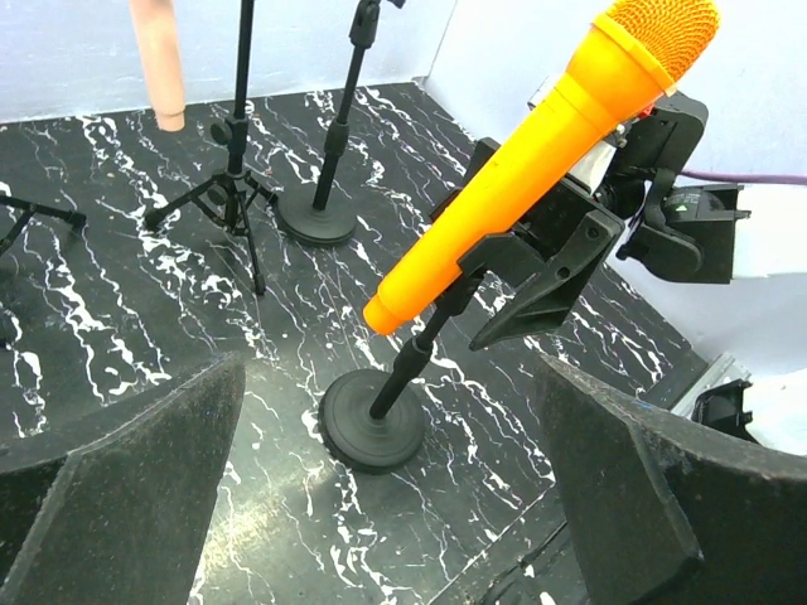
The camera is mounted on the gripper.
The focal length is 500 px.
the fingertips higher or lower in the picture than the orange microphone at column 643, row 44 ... lower
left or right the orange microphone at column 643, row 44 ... right
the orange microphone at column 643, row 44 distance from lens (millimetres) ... 205
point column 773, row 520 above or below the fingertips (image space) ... below
